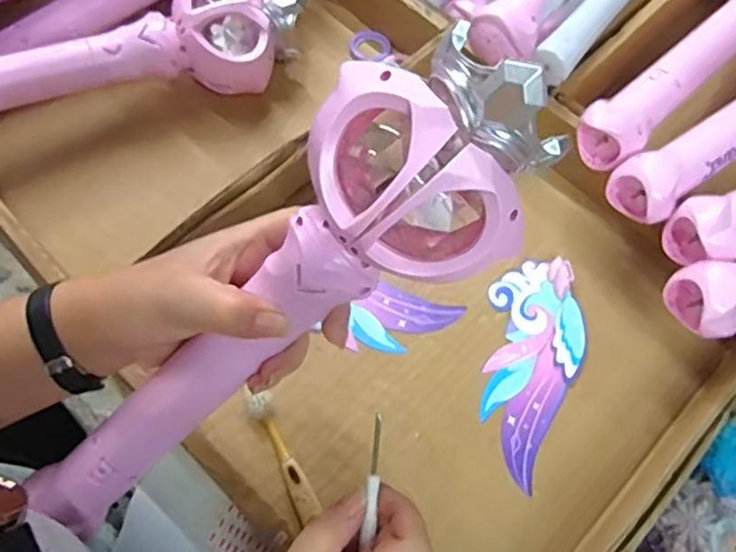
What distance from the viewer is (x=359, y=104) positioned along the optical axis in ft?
0.84

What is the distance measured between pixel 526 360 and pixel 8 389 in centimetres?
33.3

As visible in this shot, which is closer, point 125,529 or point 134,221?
point 125,529

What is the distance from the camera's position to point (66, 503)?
1.167ft

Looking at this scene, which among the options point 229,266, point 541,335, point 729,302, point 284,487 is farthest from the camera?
point 541,335

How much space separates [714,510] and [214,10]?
51.1 centimetres

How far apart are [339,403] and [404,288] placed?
102 millimetres

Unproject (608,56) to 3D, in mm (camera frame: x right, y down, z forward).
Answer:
(200, -182, 523)

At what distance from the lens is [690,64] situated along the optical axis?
482 mm

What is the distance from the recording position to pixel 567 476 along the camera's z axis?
439 millimetres

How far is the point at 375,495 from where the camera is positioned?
336mm

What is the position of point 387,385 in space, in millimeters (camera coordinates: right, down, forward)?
(15, 79, 462)

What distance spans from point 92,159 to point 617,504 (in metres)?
0.49

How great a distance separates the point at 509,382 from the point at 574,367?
0.05m

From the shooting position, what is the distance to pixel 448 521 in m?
0.42

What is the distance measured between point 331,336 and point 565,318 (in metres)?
0.23

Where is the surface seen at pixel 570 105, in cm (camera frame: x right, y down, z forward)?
(16.3, -13.7, 50.7)

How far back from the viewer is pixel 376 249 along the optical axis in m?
0.27

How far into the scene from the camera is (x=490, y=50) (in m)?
0.49

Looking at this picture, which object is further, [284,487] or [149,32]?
[149,32]

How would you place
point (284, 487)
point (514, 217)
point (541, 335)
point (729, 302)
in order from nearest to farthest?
point (514, 217) < point (729, 302) < point (284, 487) < point (541, 335)

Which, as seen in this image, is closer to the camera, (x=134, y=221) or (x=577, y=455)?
(x=577, y=455)

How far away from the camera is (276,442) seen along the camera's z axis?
17.41 inches
